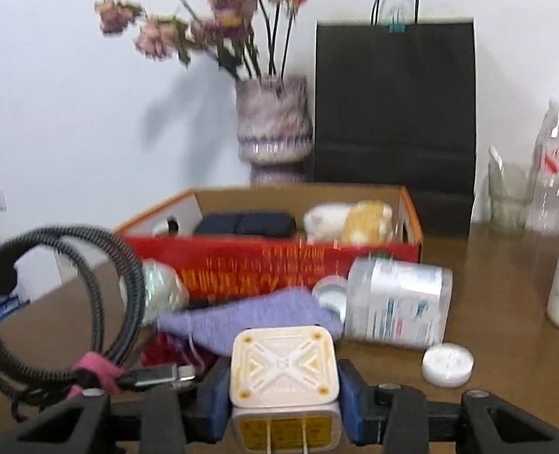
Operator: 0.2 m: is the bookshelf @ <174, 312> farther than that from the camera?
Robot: There isn't a bookshelf in this view.
Operator: Find which of point <58, 152> and point <245, 110> lies farther from the camera. Answer in a sentence.
Robot: Of the pair point <58, 152> and point <245, 110>, the one farther out is point <58, 152>.
Operator: I want to know how far the tipped white bottle is from the camera. Use metres. Answer in a sentence.
Robot: The tipped white bottle lies at roughly 0.300 m from the camera.
Operator: Please tell me the depth of the white round lid @ <446, 364> as seen from the camera. Use metres. Answer in a sentence.
Robot: From the look of it, the white round lid @ <446, 364> is 0.273 m from the camera.
